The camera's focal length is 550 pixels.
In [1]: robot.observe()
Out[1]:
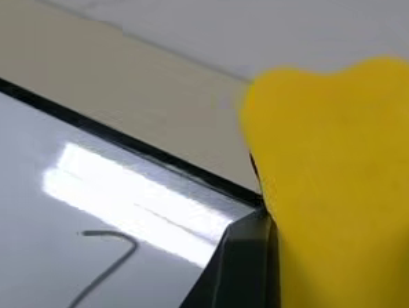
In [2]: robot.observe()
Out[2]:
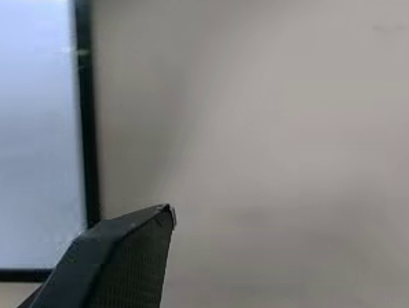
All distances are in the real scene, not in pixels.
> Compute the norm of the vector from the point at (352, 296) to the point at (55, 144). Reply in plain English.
Estimated: 100 mm.
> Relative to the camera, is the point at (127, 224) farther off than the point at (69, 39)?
no
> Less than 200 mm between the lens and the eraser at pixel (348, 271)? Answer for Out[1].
yes
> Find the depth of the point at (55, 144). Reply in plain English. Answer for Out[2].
About 160 mm.
